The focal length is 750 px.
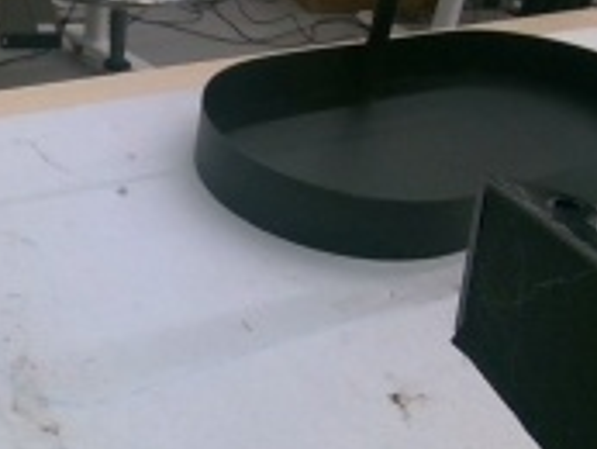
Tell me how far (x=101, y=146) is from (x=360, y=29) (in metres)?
2.353

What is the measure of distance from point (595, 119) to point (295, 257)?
0.864 ft

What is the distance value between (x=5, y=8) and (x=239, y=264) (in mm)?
2138

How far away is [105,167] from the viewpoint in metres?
0.358

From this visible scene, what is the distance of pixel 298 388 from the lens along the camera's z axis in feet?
0.847

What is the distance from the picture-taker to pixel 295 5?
2811mm

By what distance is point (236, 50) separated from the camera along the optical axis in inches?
91.58

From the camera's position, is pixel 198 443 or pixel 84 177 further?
pixel 84 177

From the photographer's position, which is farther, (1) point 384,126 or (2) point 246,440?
(1) point 384,126

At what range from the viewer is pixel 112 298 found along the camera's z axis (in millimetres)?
277

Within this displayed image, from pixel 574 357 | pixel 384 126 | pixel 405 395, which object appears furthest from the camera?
pixel 384 126

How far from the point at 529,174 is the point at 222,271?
0.195 m

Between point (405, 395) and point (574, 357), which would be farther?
point (405, 395)

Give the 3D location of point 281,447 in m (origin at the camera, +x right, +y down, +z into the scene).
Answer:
(-0.006, 0.069, 0.235)

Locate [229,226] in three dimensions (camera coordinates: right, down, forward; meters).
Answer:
(-0.031, 0.001, 0.332)

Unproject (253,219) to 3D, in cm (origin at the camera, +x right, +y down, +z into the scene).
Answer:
(-2.1, -0.2, 33.5)

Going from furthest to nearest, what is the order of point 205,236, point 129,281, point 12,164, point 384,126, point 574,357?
1. point 384,126
2. point 12,164
3. point 205,236
4. point 129,281
5. point 574,357

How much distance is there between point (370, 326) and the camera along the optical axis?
0.292 metres

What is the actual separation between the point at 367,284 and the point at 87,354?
0.119 metres

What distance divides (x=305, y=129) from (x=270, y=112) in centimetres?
2.3

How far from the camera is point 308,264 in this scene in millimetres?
319

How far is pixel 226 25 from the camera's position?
2517 millimetres

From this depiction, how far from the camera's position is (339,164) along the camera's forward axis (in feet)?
1.301
